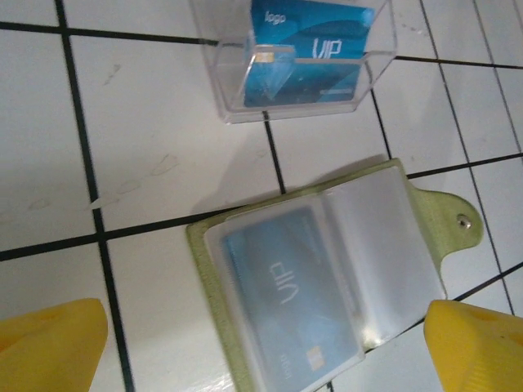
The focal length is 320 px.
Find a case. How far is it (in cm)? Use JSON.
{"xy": [286, 59], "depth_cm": 17.0}
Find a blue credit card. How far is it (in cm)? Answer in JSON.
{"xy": [292, 304], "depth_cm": 16.7}
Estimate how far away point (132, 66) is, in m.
0.164
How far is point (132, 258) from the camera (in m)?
0.148
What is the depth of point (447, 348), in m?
0.085
